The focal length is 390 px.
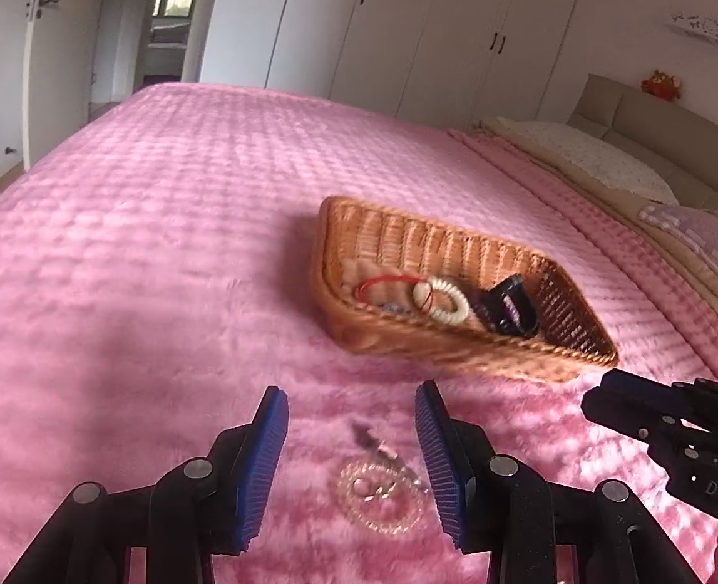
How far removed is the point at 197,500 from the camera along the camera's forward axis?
0.066m

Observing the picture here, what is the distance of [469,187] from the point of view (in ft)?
2.638

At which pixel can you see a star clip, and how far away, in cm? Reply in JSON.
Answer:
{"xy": [372, 443], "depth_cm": 23.3}

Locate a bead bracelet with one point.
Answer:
[377,491]

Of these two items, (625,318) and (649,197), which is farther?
(649,197)

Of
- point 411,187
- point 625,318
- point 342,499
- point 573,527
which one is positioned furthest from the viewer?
point 411,187

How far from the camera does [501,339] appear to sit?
26.4 centimetres

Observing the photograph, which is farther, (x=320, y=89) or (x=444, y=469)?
(x=320, y=89)

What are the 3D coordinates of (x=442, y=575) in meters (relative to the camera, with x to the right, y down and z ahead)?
(0.047, 0.156, 0.167)

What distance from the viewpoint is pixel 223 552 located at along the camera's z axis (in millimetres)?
62

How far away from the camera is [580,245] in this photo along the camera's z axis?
0.751 metres

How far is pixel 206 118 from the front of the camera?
28.95 inches

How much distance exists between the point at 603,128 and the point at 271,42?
67.49 inches

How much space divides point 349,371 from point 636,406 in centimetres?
19.6

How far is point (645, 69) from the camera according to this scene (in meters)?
1.368

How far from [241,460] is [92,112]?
3715mm

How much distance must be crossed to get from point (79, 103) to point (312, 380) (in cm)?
298.0

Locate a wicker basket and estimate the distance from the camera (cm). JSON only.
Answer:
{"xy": [554, 352], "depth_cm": 27.4}

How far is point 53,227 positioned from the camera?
0.306 meters

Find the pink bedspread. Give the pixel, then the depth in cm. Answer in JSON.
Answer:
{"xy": [134, 274], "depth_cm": 29.1}

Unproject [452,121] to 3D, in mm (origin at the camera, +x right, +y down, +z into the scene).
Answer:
(573, -1046, 2155)
